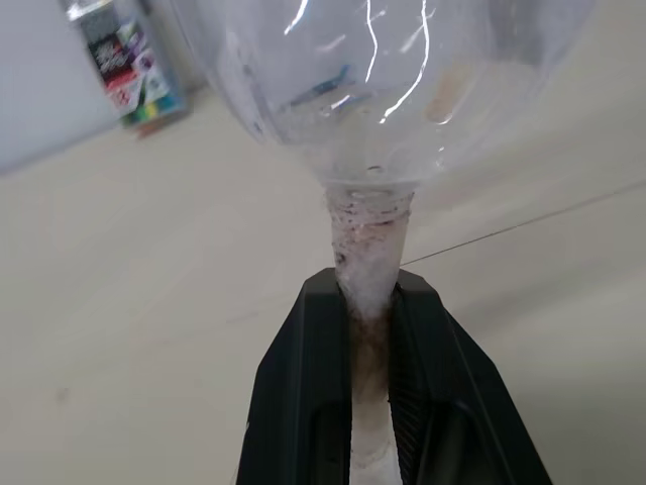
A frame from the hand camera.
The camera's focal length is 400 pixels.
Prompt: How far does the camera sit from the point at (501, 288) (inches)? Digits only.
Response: 6.0

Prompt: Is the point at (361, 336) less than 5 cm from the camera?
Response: No

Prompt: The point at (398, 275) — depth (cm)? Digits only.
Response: 7.7

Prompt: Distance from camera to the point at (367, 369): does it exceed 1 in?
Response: Yes

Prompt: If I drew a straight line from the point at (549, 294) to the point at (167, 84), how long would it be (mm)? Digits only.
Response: 392

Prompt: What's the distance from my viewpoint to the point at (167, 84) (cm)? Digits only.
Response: 39.8

